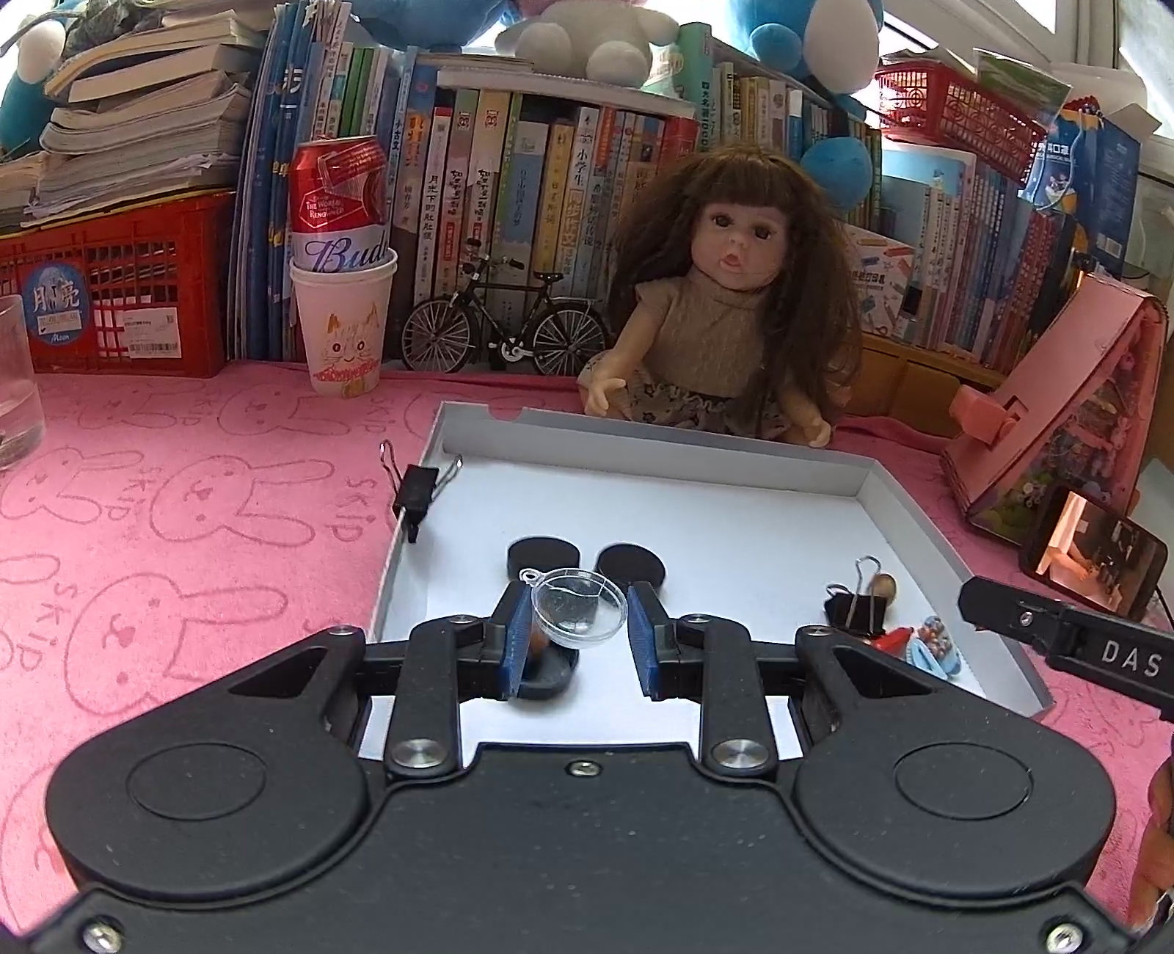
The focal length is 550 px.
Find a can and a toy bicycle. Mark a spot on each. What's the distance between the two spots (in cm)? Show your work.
Can: at (336, 177), depth ~ 28.7 cm
Toy bicycle: at (454, 329), depth ~ 42.8 cm
Gap across the image ~ 8.8 cm
Depth gap = 42.8 - 28.7 = 14.1 cm
Straight-line distance = sqrt(gap across the image**2 + depth gap**2) = sqrt(8.8**2 + 14.1**2) = 16.6 cm
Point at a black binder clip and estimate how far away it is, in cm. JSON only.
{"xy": [413, 488], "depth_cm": 23.6}
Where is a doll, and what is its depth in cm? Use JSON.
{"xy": [731, 303], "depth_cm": 36.8}
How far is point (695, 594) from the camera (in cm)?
26.4
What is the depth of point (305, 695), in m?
0.068
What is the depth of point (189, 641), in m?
0.176
